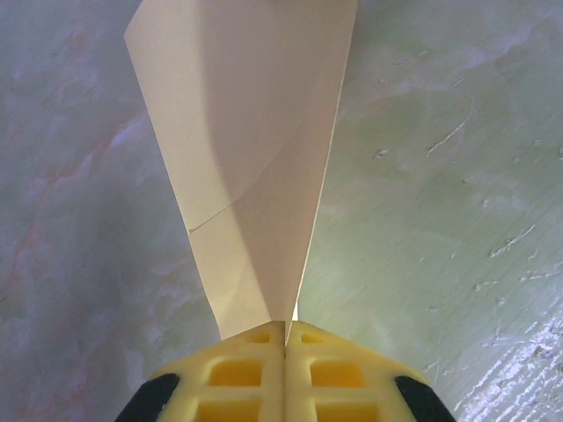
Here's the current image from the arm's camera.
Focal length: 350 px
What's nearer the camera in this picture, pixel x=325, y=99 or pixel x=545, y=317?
Pixel x=545, y=317 is nearer the lens.
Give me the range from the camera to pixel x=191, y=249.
Somewhere near 0.13 m.
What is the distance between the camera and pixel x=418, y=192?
Pixel x=418, y=192 sits about 0.11 m away.
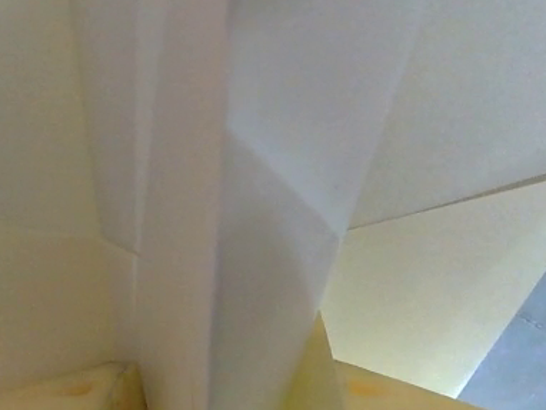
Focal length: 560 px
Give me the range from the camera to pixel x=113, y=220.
Somewhere near 0.08 m.
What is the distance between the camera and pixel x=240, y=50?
Pixel x=240, y=50 sits about 0.08 m away.
